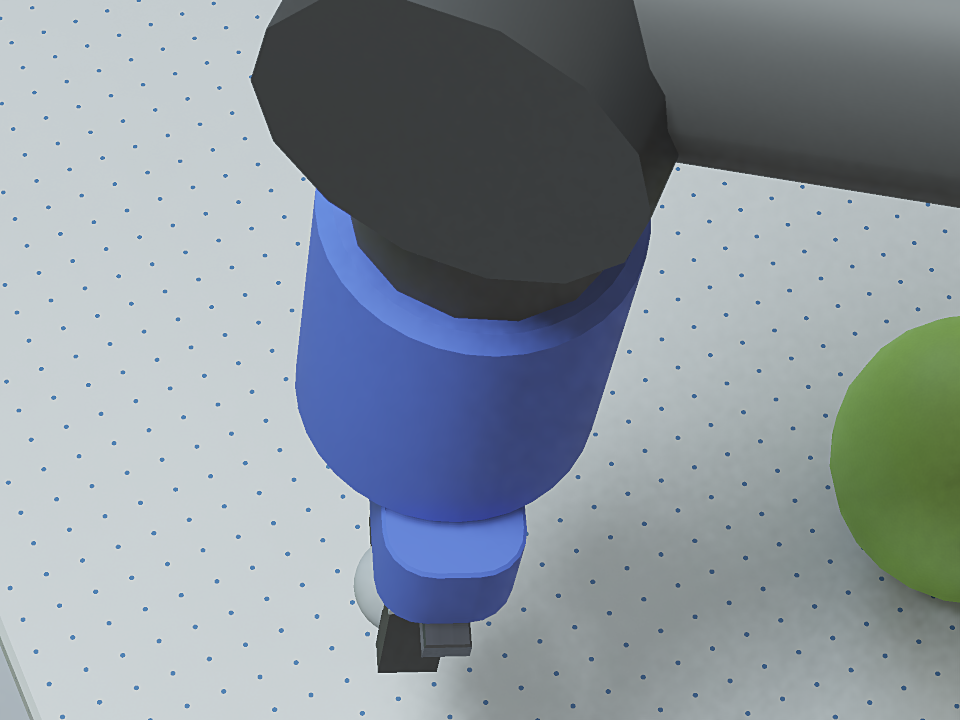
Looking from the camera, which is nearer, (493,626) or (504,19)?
(504,19)

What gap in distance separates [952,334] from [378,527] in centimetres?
23.4

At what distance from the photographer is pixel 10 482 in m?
0.809

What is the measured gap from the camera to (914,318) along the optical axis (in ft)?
2.772

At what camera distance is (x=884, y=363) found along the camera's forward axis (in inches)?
30.05

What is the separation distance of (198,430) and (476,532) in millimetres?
254

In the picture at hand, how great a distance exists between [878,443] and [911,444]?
0.010 metres

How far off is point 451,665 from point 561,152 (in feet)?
1.195

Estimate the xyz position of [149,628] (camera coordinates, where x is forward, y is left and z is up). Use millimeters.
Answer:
(785, 94, -77)

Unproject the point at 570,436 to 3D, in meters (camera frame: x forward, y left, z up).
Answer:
(0.565, -0.019, -0.016)

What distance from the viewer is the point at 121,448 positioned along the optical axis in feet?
2.677

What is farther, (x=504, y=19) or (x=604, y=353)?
(x=604, y=353)

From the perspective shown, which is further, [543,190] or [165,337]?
[165,337]

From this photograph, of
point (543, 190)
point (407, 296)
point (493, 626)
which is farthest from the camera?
point (493, 626)

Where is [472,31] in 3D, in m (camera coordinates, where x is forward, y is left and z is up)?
(0.421, 0.001, 0.050)

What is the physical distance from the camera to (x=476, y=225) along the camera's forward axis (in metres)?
0.464

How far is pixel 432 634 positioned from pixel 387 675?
7.37 inches

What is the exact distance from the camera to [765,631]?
788 millimetres

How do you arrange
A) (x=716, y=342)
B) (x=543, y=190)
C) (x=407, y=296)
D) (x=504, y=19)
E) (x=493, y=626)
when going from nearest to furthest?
(x=504, y=19) < (x=543, y=190) < (x=407, y=296) < (x=493, y=626) < (x=716, y=342)

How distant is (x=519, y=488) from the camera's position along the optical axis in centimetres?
57.1

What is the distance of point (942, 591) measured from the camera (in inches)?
29.95

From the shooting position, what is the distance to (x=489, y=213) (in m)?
0.460

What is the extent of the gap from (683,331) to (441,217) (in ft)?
1.251
